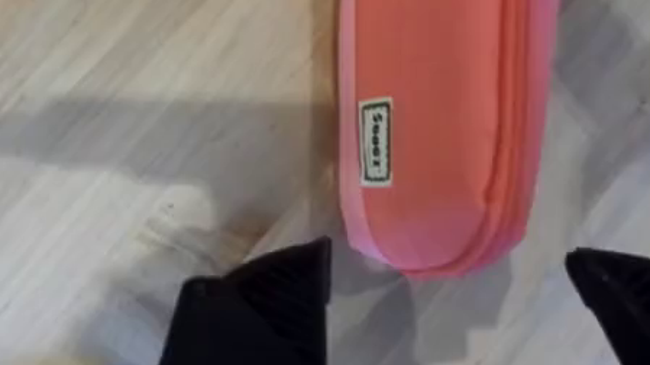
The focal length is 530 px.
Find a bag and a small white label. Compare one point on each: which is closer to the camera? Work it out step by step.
Bag: at (446, 22), depth ≈ 19.6 cm
Small white label: at (375, 109), depth ≈ 22.9 cm
Comparison: 19.6 < 22.9
Closer to the camera: bag
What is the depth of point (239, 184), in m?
0.253
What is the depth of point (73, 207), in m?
0.233
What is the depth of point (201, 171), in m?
0.248
